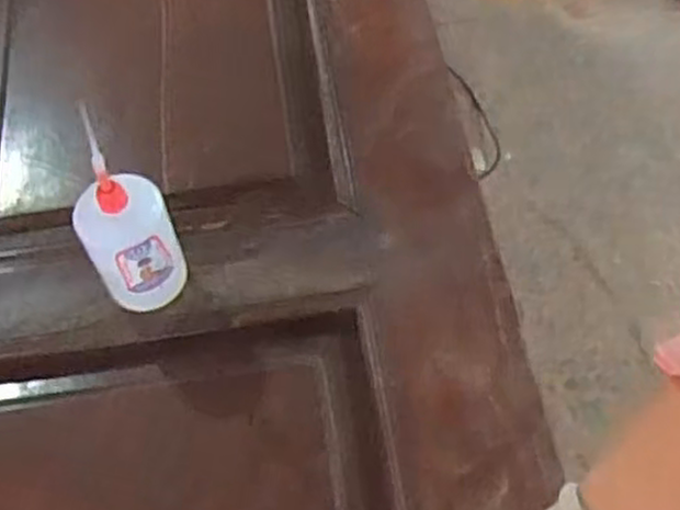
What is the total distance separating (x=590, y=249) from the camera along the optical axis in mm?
1439

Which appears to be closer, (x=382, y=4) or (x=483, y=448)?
(x=483, y=448)

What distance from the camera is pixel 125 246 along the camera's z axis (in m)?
0.499

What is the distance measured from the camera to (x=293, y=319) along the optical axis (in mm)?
565

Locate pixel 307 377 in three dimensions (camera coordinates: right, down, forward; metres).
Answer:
(-0.021, 0.078, 0.544)

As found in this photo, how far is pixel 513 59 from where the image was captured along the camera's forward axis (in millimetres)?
1706

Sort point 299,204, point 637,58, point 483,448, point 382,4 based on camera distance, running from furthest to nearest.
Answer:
point 637,58
point 382,4
point 299,204
point 483,448

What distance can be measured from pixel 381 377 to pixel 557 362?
2.890ft

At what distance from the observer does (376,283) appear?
22.63 inches

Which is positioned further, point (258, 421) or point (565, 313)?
point (565, 313)

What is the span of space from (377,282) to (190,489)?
180 mm

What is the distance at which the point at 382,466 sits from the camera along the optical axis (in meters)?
0.513

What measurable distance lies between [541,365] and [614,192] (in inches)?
13.84

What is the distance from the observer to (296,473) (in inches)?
20.17

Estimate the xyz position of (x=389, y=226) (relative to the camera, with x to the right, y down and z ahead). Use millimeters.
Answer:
(35, -20, 598)

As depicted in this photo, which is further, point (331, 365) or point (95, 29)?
point (95, 29)

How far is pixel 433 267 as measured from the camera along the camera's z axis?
0.578m

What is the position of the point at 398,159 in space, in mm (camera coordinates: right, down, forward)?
(43, -70, 627)

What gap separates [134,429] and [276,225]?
0.555 ft

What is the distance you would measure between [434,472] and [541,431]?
6.9 cm

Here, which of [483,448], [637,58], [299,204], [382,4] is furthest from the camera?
[637,58]

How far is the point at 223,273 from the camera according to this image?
578 millimetres

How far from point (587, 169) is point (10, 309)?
117.6 centimetres
